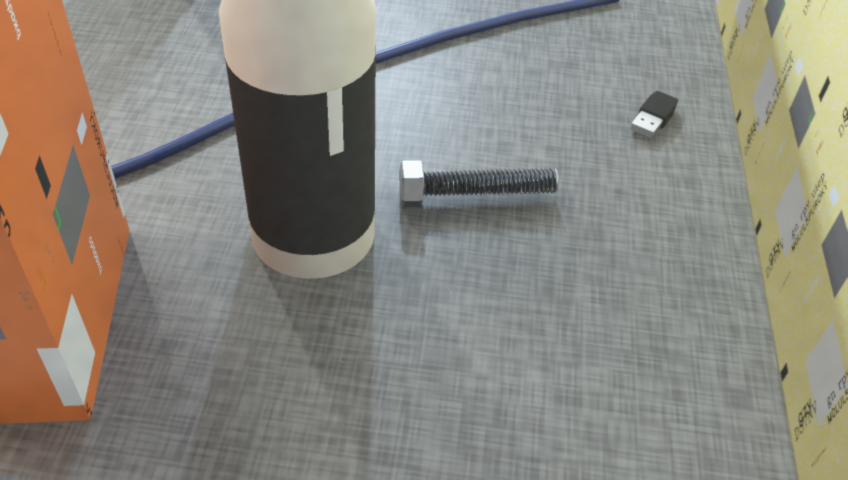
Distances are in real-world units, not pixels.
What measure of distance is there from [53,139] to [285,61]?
80 mm

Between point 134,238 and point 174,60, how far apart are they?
0.130m

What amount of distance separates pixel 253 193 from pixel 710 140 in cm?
23.7

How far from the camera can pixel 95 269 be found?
33.0 centimetres

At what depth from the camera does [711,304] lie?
371 mm

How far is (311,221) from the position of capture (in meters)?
0.345

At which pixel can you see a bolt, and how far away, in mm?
(471,182), 396 mm

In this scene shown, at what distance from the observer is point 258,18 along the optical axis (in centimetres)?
28.4

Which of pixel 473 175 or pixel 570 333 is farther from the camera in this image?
pixel 473 175

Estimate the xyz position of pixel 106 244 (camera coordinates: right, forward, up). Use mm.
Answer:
(-126, 346, -2)

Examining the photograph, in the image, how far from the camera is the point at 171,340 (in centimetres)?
34.6

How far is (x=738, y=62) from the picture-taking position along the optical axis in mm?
1055

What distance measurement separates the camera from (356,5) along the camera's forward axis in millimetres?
293

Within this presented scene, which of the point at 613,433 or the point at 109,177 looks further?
the point at 109,177

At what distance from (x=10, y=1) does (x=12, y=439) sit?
0.511 feet

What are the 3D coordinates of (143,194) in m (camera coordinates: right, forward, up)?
(-0.128, 0.400, 0.021)

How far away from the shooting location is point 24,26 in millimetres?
263

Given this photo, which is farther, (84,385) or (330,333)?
(330,333)
